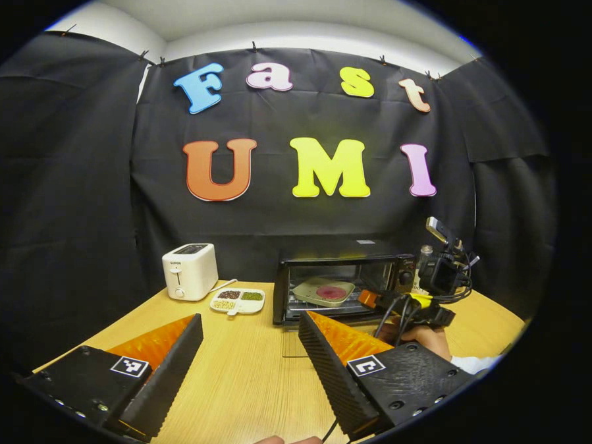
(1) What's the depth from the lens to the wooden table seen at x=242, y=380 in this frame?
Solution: The depth is 25.4 cm.
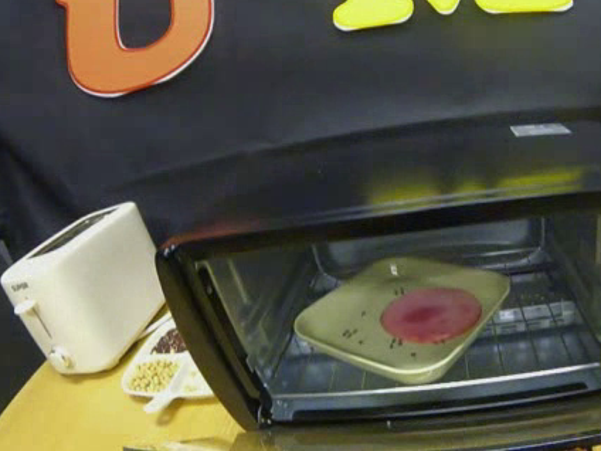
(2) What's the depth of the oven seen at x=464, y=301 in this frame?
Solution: The depth is 33.3 cm.
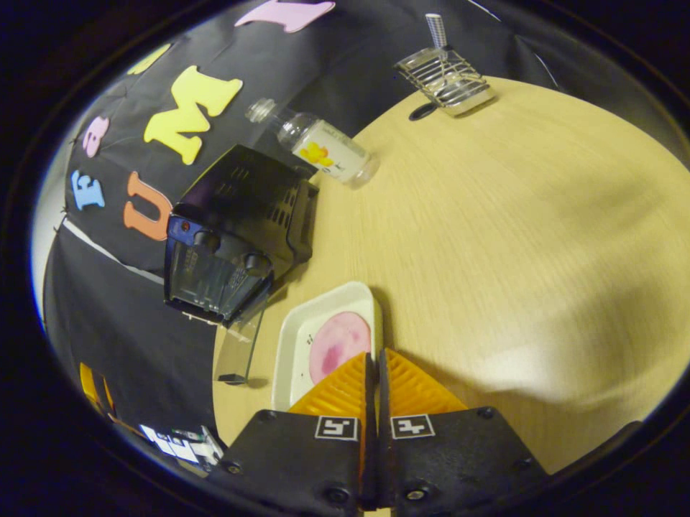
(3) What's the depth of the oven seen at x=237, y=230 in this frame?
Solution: The depth is 26.2 cm.
